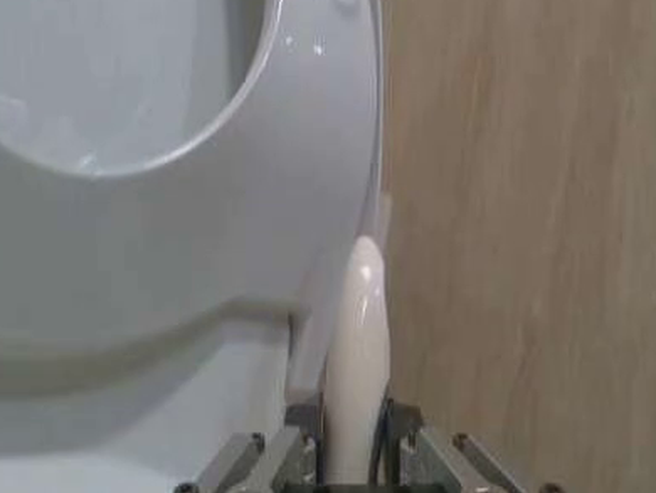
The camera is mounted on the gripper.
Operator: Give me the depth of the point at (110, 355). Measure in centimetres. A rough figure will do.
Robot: 29 cm
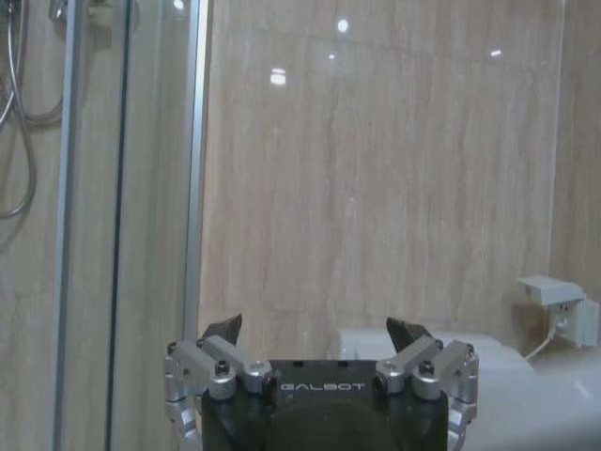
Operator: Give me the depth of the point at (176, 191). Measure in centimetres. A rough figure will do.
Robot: 72 cm
